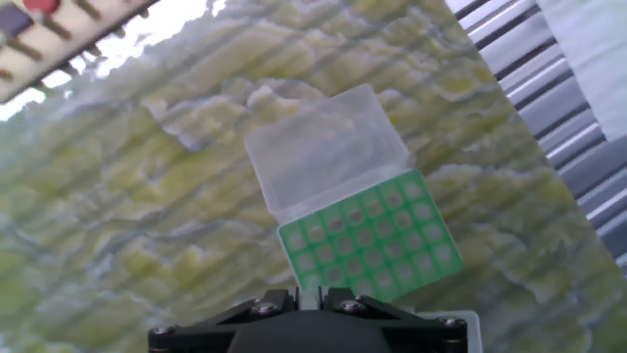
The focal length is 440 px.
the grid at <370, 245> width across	8.6 centimeters.
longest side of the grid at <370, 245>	12.2 centimeters.
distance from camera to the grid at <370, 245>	34.6 centimeters.
